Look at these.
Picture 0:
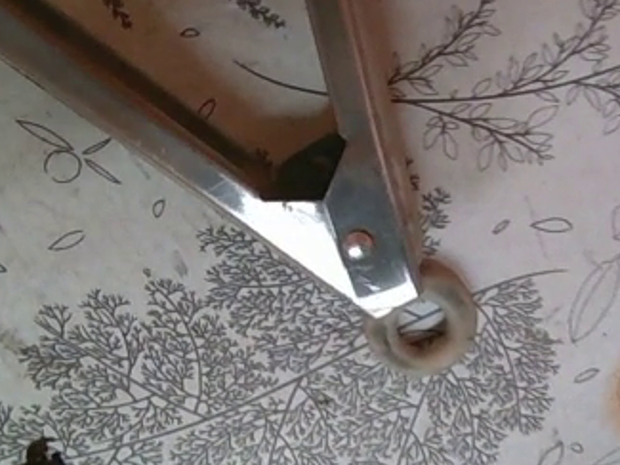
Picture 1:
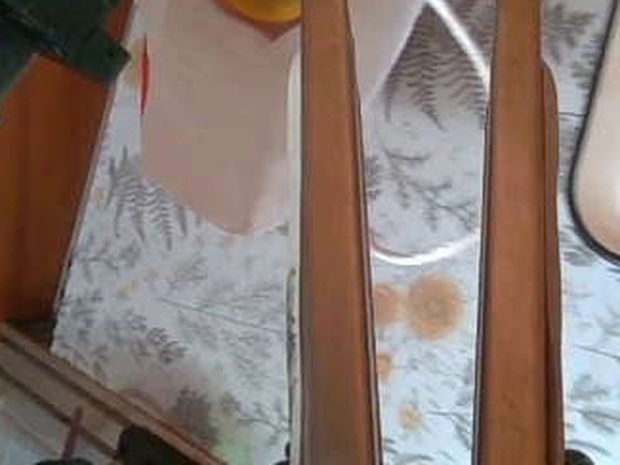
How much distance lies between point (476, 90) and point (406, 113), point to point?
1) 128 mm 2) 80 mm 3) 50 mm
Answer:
3
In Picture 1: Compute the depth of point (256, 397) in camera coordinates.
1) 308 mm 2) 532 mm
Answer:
2
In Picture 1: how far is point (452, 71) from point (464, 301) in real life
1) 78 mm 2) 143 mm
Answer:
2
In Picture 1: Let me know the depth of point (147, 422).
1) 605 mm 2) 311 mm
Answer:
1
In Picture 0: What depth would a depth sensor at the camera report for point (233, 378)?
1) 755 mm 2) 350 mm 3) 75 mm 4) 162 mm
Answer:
4
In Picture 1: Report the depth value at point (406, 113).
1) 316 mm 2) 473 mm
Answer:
2
